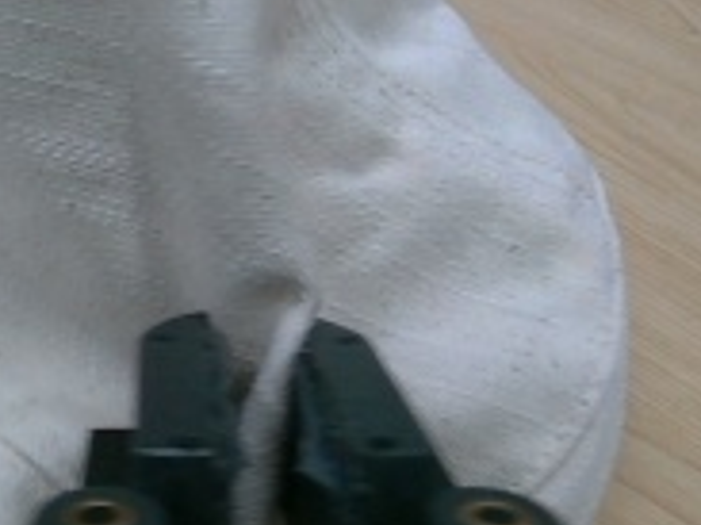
The camera is separated from pixel column 381, row 266 by 128 mm.
The camera is separated from pixel column 116, row 477 by 75 mm.
The camera is separated from pixel column 101, row 500 by 68 mm.
The camera is separated from pixel column 649, row 465 by 161 mm.
The camera is separated from pixel column 641, row 381 by 175 mm.
The camera is separated from pixel column 350, row 465 by 76 mm.
